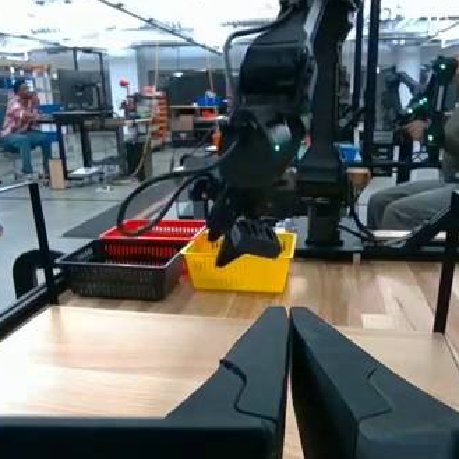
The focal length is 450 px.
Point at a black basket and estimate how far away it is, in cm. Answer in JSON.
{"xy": [105, 274], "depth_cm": 60.1}
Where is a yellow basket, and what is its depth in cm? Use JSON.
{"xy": [254, 274], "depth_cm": 61.6}
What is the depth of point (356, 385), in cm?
6.7
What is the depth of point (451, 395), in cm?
33.2
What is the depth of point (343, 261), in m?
0.732
